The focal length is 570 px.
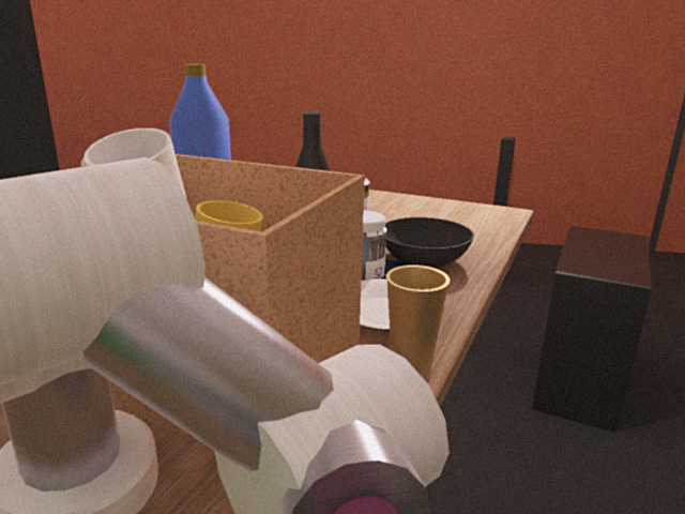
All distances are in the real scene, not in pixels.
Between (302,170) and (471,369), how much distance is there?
1718 mm

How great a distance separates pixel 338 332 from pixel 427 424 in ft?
0.817

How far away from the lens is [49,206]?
0.870 feet

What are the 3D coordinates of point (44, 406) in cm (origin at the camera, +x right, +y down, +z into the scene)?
(-21.3, 10.7, 39.2)

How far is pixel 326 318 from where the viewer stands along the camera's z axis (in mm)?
557

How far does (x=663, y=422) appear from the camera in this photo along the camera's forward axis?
1.914m

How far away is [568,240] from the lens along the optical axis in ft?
6.588

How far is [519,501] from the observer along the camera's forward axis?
157.7 centimetres

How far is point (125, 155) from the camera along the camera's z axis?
56.9cm

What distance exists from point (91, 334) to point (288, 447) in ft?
0.388

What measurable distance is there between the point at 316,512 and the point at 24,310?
0.175m

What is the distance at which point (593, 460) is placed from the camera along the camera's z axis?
5.694 ft

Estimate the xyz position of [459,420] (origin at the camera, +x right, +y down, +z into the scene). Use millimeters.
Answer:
(381, 533, 1887)

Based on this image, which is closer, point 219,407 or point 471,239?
point 219,407

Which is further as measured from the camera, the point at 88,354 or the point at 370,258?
the point at 370,258

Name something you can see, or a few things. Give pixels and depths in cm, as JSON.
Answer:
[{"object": "bowl", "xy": [427, 238], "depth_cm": 99.5}, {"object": "cup", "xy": [415, 313], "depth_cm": 60.8}]

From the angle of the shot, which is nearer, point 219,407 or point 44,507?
point 219,407

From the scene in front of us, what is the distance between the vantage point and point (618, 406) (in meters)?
1.823
